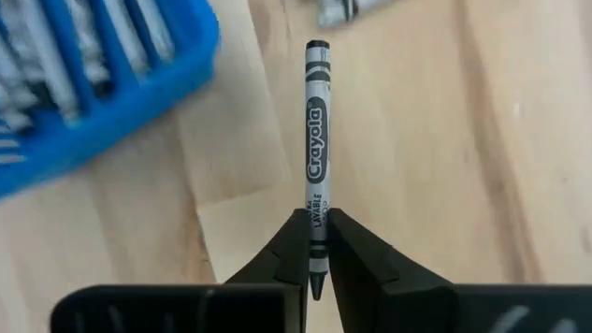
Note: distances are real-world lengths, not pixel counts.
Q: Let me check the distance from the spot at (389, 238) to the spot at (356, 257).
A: about 71mm
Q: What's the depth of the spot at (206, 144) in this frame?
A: about 136mm
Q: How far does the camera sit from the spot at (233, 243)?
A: about 138mm
